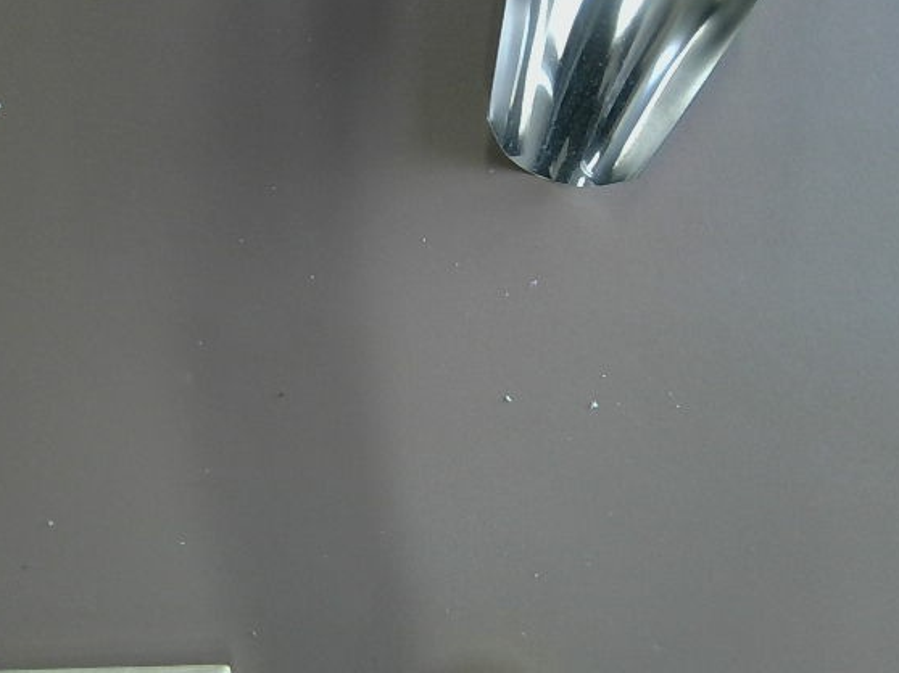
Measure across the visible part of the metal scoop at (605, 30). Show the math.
Physical size: about 8.9 cm
Edge pixels: (504, 14), (724, 50)
Size in the image = sqrt((724 - 504)^2 + (50 - 14)^2) = 223 px
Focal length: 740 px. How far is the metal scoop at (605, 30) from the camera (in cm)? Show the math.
Distance = focal length * physical size / size in the image = 740 * 8.9 / 223 = 29.5 cm
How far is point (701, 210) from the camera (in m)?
0.333
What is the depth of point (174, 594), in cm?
36.6
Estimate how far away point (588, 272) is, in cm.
33.8
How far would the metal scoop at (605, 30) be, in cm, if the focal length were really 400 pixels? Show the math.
Distance = focal length * physical size / size in the image = 400 * 8.9 / 223 = 16.0 cm
